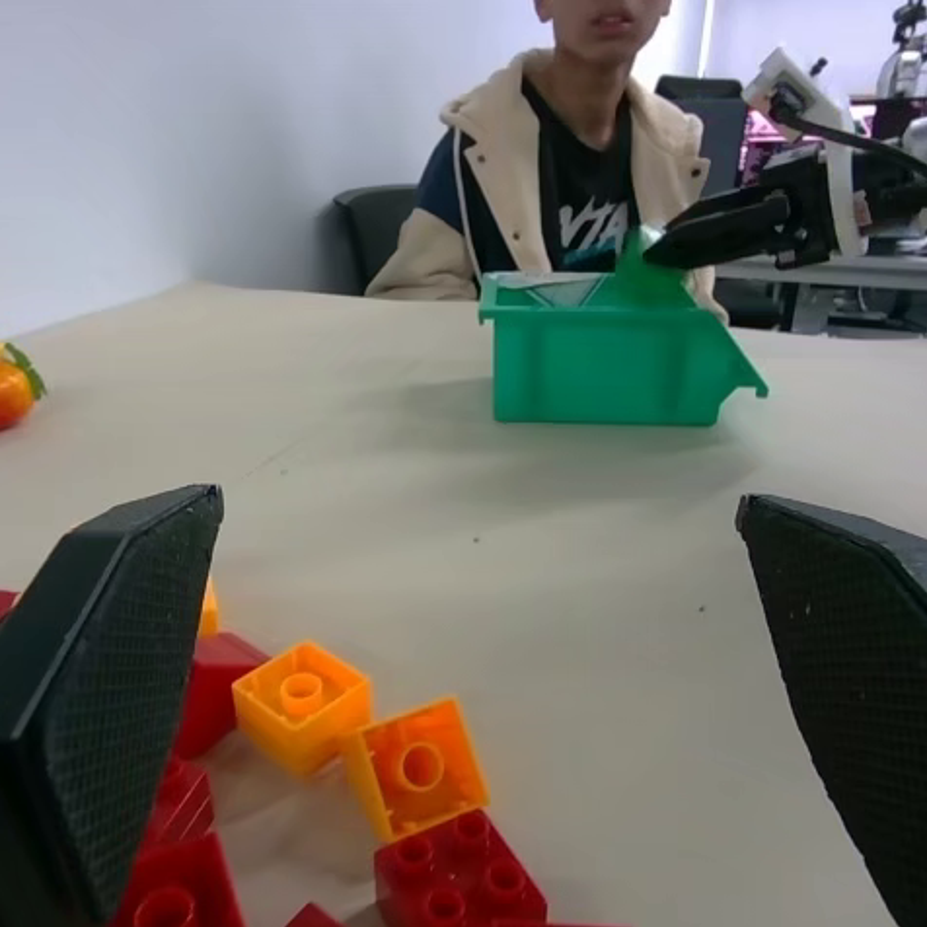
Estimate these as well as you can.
| gripper opening for the block seen at x=304, y=700 (millimeters) | 35 |
